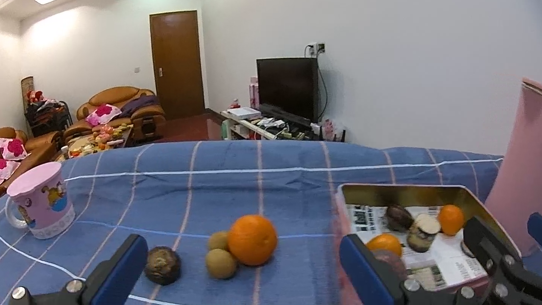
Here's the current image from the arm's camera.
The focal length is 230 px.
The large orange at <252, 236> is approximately 4.3 cm in width.
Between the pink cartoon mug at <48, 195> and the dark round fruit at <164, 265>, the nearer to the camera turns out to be the dark round fruit.
